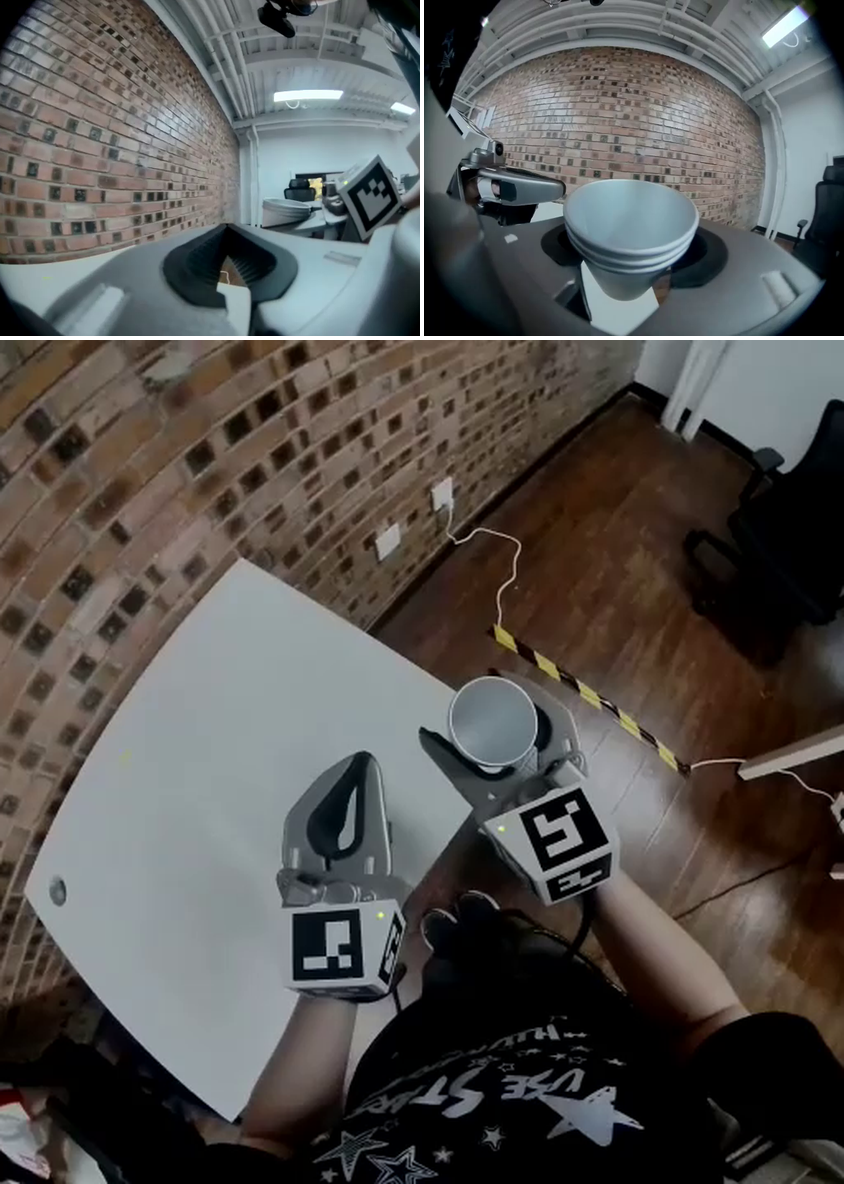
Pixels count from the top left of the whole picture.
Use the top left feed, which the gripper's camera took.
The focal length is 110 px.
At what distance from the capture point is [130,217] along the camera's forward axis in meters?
0.425

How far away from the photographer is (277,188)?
85.24 inches

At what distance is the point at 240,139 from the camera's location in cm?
282.4

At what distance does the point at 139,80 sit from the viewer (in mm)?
457

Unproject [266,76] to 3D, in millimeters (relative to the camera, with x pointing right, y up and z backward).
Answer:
(919, 1566, -1385)

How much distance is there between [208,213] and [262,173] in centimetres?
178.5

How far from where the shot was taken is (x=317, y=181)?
6.431 feet

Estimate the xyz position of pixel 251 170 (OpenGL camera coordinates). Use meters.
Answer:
(0.926, -0.057, -2.378)

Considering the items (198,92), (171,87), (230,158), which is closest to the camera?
(171,87)

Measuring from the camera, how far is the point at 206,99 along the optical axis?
116.8cm

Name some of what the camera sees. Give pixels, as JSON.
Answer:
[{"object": "cups", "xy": [286, 211]}]

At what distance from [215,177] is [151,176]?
849 mm

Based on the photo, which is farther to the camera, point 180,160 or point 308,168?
point 308,168

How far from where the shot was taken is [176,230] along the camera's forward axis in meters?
0.668

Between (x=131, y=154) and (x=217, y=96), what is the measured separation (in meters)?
1.500

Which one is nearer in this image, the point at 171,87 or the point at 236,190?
the point at 171,87

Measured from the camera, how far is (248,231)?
8.6cm

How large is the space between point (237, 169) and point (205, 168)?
1409 millimetres
